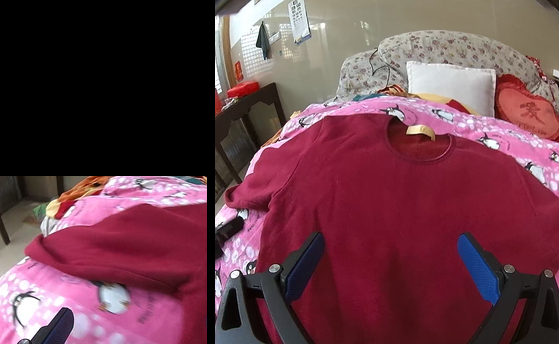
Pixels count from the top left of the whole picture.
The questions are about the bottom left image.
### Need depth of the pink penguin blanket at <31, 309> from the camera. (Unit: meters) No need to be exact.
About 0.17 meters.

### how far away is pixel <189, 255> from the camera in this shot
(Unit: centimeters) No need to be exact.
About 17 centimeters.

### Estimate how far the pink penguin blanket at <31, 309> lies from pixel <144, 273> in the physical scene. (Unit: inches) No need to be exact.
About 5 inches.

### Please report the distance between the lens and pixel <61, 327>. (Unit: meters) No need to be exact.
About 0.09 meters.

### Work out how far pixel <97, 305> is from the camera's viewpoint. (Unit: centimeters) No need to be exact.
About 16 centimeters.

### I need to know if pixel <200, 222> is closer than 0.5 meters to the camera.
Yes.

